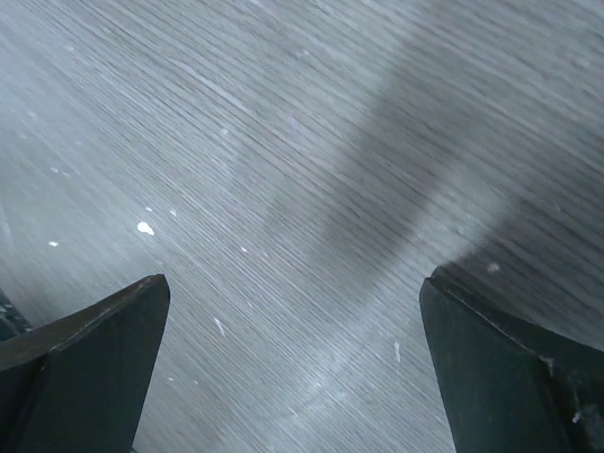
Input: How far from the camera would you say the spot at pixel column 550, row 37 is?
Output: 0.111 meters
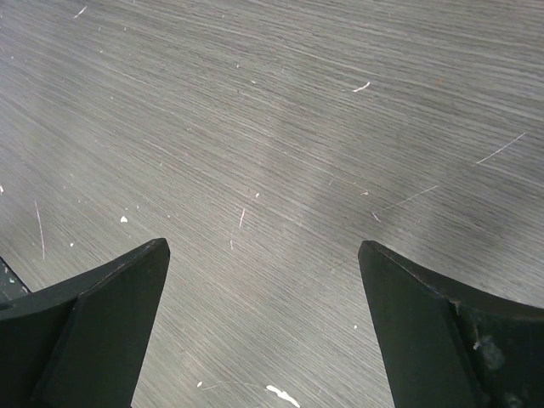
Input: How far from the camera would you say the spot at pixel column 397, row 308 is?
Output: 0.108 meters
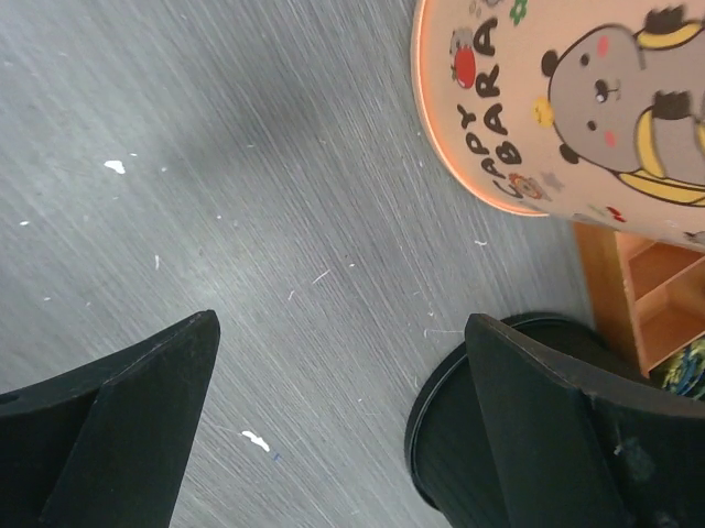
Input: How far from the camera would you say the spot at pixel column 56, row 107 is?
Output: 0.242 meters
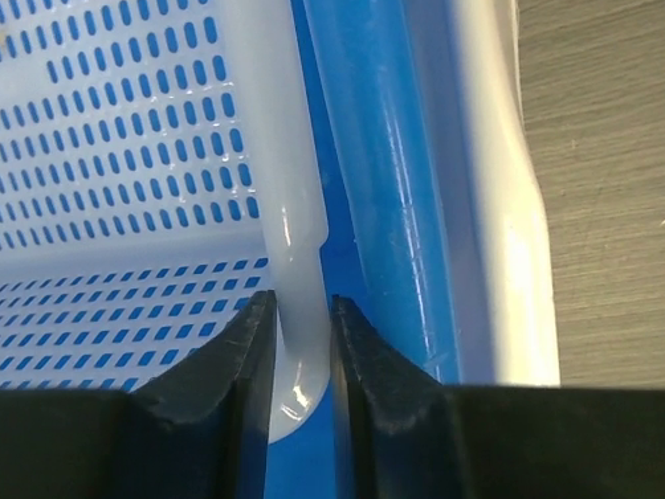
Input: How far from the camera would you say the spot at pixel column 286, row 221 is?
Output: 0.129 meters
